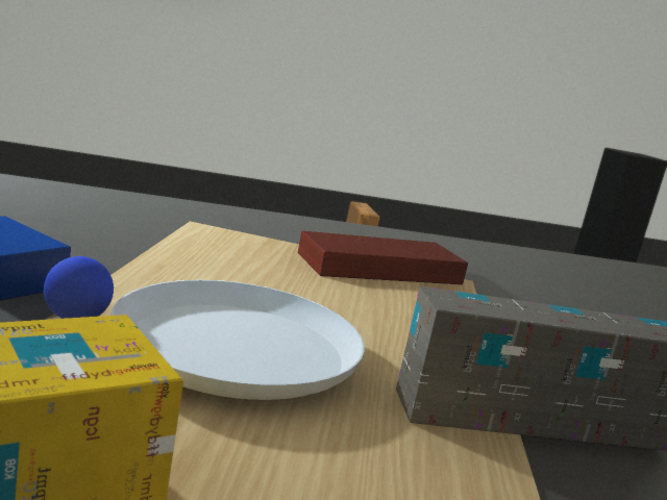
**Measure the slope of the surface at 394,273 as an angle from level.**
90 deg.

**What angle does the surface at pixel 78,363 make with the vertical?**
90 deg.

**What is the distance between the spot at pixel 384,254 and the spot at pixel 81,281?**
31.2 cm.

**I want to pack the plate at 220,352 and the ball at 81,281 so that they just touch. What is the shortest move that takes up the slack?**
0.6 cm.

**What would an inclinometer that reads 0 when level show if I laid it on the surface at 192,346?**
0 deg.

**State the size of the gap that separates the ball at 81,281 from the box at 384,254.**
22.4 cm.

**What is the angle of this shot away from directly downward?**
75 deg.

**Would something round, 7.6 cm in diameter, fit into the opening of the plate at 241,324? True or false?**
True.

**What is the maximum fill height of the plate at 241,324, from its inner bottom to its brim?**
1.5 cm.

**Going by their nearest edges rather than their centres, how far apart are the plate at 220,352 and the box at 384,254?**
12.1 cm.

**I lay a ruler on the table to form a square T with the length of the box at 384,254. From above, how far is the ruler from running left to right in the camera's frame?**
66 deg.

